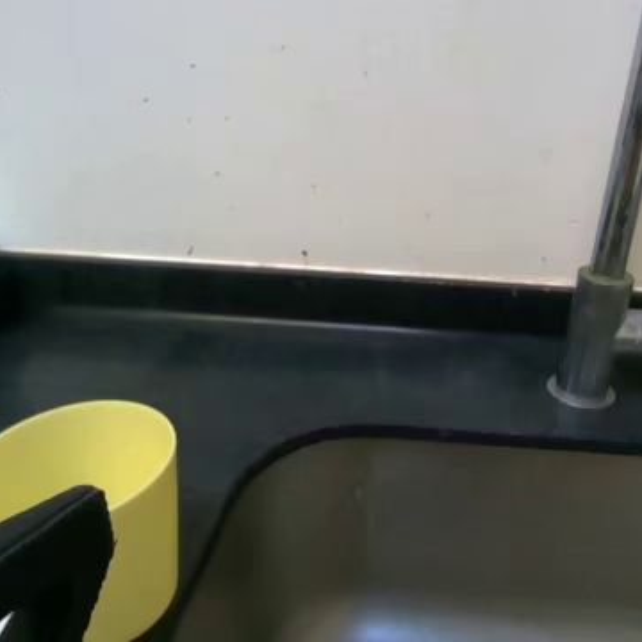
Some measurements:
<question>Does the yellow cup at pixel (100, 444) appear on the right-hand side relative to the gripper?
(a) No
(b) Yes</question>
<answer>(a) No</answer>
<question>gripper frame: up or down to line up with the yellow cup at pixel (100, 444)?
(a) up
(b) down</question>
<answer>(b) down</answer>
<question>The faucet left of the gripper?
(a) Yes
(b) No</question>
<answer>(b) No</answer>
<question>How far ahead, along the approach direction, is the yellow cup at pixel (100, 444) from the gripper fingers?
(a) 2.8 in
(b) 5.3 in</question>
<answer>(b) 5.3 in</answer>
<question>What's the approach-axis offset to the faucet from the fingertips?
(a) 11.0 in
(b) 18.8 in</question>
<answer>(a) 11.0 in</answer>
